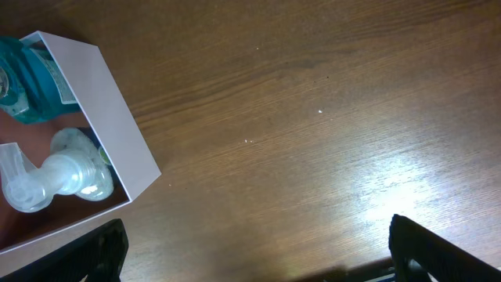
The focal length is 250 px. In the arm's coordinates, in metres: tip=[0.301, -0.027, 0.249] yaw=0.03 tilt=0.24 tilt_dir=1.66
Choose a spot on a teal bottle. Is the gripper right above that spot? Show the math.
Teal bottle: at (37, 98)
Where the gripper would land: (252, 129)
Error right in the image ≈ -0.191 m
Error up in the image ≈ 0.046 m
Image right, in the arm's axes = (cos(yaw), sin(yaw)) = (cos(0.03), sin(0.03)) = (1.000, 0.030)
Image up, in the arm's axes = (-sin(yaw), cos(yaw)) = (-0.030, 1.000)
Move = error right * image right + error up * image up = -0.191 * (1.000, 0.030) + 0.046 * (-0.030, 1.000) = (-0.192, 0.040) m
New position = tip + move = (0.301, -0.027) + (-0.192, 0.040) = (0.109, 0.013) m
Length of the move = sqrt((-0.192)^2 + 0.040^2) = 0.196 m
Lined up (within 0.02 m)? 0.196 >= 0.02, so no
